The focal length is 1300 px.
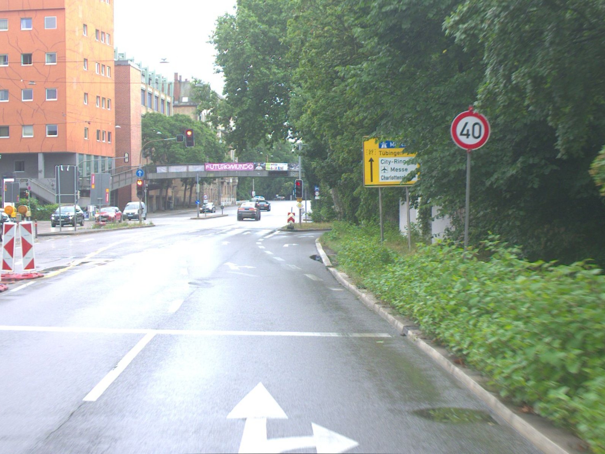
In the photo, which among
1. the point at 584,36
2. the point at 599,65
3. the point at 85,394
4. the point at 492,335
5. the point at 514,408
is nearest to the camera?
the point at 514,408

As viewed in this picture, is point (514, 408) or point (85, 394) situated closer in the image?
point (514, 408)

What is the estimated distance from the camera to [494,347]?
1052cm

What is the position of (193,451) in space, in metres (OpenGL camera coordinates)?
(-0.71, -1.46, -8.47)

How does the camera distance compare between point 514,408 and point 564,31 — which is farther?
point 564,31

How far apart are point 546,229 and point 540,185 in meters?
2.90

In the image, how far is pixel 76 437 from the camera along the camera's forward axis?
897cm

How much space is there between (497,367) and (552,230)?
1824 centimetres

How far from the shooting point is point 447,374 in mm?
12850

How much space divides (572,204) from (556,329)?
17772 mm

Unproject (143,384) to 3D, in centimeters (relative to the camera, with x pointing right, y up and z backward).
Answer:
(-143, -141, -1169)

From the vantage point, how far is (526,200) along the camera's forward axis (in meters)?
28.1

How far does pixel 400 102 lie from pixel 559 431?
68.9 ft

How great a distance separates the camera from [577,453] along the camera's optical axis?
808 centimetres

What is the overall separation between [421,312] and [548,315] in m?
8.39

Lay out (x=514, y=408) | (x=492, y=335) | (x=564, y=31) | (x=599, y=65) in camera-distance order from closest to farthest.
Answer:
(x=514, y=408)
(x=492, y=335)
(x=564, y=31)
(x=599, y=65)

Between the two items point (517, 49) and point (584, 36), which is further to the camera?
point (584, 36)

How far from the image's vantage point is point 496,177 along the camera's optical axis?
2494 centimetres

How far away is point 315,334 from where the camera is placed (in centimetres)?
1693

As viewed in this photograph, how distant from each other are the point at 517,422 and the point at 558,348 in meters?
0.74

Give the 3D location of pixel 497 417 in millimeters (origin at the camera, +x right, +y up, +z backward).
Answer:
(1634, -1588, -10888)

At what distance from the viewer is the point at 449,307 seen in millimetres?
13536

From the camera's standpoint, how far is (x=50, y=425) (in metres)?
9.45
